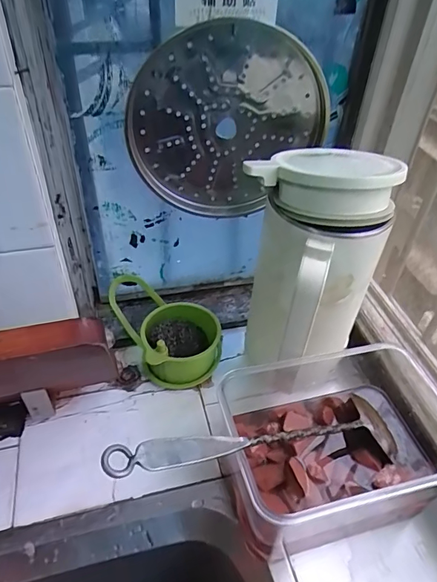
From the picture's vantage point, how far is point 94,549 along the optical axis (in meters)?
0.444

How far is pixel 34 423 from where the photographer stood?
531 millimetres

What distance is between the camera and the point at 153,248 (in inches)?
24.47

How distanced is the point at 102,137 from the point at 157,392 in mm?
324

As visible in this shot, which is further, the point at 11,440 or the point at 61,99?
the point at 11,440

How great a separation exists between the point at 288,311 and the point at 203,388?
0.193m

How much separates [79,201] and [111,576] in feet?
1.610

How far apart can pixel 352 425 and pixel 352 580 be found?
0.482 feet

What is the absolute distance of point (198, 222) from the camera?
60.0 centimetres

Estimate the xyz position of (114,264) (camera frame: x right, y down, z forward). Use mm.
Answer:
(-150, -39, 623)

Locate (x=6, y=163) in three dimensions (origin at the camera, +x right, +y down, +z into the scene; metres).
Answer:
(-0.212, -0.128, 0.434)

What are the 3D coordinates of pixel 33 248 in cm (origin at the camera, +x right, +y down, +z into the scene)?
(-18.2, -4.2, 42.5)

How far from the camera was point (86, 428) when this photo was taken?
0.532 m

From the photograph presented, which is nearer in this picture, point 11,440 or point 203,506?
point 203,506

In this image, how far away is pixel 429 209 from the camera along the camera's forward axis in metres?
0.609

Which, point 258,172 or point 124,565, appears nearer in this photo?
point 258,172

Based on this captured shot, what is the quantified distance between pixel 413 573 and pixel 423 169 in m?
0.482

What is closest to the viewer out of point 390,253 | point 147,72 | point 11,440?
point 147,72

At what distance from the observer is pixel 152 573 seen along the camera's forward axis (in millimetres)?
573

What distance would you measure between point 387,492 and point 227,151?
0.401 metres

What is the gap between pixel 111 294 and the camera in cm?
61.1

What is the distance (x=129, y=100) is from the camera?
47.9 cm

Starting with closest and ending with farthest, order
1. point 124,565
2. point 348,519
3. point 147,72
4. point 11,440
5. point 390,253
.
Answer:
point 348,519, point 147,72, point 11,440, point 124,565, point 390,253
